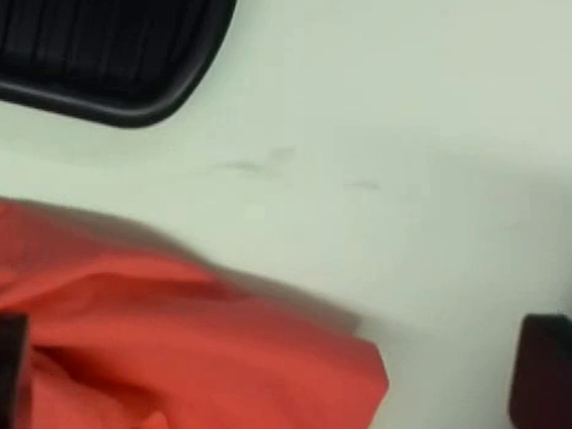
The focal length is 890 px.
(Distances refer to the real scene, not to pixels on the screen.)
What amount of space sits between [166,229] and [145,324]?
6.2 centimetres

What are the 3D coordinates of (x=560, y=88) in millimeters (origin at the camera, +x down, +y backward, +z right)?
(-68, -529, 144)

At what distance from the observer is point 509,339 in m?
0.556

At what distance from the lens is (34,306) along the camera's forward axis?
461 millimetres

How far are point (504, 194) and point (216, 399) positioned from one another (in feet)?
0.646

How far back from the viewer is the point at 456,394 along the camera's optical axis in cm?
55.8

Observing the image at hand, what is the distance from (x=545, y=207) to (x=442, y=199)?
5.8 centimetres

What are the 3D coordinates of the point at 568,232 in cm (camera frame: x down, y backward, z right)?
(1.0, -54.8, 15.4)

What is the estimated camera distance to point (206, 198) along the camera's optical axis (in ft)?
1.664

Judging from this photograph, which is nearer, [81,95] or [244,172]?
[81,95]

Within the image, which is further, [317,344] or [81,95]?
[317,344]

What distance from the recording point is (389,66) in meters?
0.510

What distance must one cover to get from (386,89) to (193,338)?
172mm

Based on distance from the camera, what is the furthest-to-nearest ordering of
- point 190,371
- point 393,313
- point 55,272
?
1. point 393,313
2. point 190,371
3. point 55,272

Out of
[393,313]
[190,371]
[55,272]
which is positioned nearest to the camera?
[55,272]

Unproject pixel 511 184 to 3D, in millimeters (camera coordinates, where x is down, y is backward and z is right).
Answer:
(-16, -536, 121)

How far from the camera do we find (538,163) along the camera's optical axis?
53.6 cm

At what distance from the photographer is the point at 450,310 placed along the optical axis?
546mm

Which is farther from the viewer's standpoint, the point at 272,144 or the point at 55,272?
the point at 272,144

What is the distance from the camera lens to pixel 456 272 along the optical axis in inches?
21.33

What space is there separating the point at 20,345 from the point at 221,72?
1.224 feet

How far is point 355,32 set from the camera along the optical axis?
50.3cm

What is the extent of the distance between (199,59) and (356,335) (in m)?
0.188
